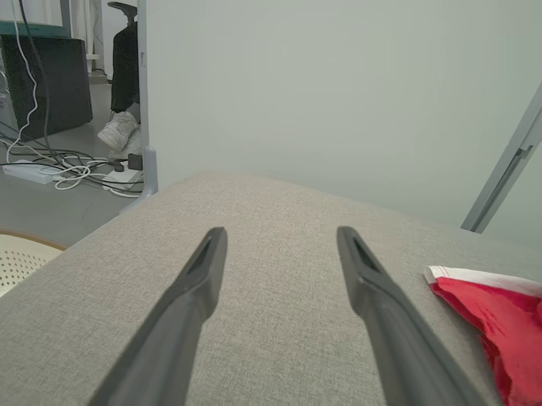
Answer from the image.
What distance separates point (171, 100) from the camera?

84.3 centimetres.

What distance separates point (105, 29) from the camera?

308.0 centimetres.

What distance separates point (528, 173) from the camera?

64.8 centimetres.

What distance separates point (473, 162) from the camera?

66.9 centimetres.

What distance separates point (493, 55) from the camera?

57.6 centimetres.

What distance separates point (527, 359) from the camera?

20.3 centimetres.

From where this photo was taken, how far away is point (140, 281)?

25.4 centimetres.

